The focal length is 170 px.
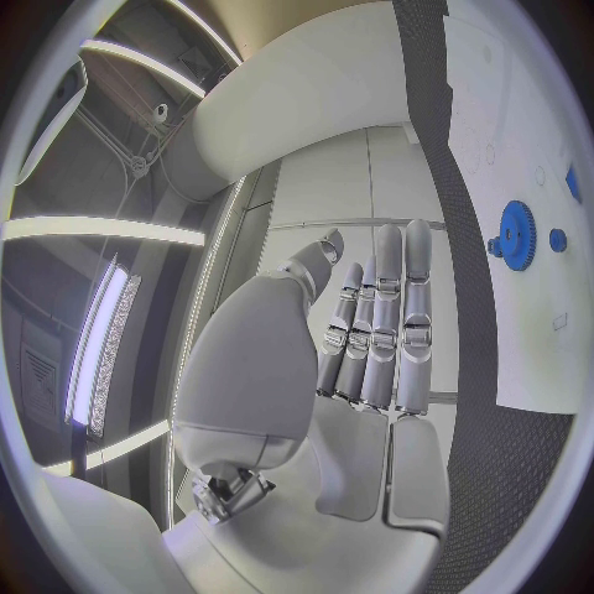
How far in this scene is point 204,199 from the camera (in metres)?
1.71

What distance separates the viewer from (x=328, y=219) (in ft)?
3.96

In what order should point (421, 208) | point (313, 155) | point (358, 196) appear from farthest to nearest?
point (313, 155), point (358, 196), point (421, 208)

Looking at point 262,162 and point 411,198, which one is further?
point 262,162

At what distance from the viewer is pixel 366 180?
1.12 meters

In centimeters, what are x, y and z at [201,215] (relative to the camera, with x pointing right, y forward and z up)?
(-123.9, 182.0, 84.4)

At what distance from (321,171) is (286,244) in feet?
2.12

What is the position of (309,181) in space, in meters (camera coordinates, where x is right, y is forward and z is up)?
(0.097, 1.393, 0.862)

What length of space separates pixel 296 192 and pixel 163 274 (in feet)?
4.98

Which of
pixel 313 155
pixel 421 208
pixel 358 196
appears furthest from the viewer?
pixel 313 155

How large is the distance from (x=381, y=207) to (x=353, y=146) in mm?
647

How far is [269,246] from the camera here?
1.44 metres

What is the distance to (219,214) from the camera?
1.52 metres

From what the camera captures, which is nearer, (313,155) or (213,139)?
(213,139)

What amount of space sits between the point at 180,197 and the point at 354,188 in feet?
6.08

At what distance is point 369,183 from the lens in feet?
3.60

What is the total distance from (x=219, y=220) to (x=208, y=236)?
172 mm

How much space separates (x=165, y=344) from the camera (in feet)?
4.54

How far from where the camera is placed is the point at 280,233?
4.637 feet

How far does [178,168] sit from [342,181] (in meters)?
1.66

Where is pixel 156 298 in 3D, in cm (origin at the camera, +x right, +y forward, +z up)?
(-147.5, 137.6, 0.5)

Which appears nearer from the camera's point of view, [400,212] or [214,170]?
[400,212]

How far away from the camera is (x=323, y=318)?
98.0cm
